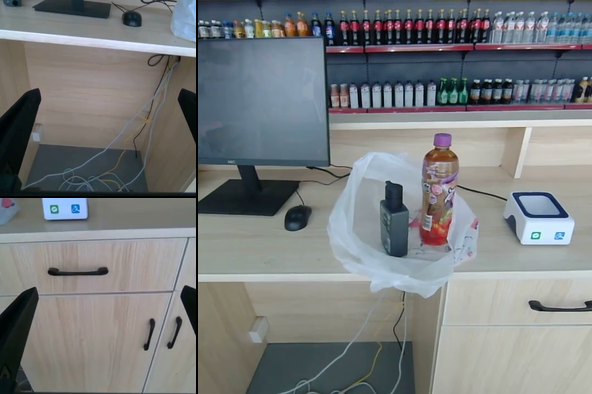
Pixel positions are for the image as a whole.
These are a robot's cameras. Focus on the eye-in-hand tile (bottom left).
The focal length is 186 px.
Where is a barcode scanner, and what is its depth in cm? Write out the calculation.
Pixel: (65, 209)
Edges: (43, 209), (88, 209)
Size in pixels = 88 − 43 = 45 px
Real size ≈ 9.4 cm
Distance from the camera = focal length × real size ÷ size in pixels = 186 × 9.4 ÷ 45 = 38.9 cm
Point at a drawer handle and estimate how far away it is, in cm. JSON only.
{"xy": [77, 273], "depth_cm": 40.0}
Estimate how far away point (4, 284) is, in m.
0.430
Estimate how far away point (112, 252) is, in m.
0.384
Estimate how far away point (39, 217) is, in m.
0.426
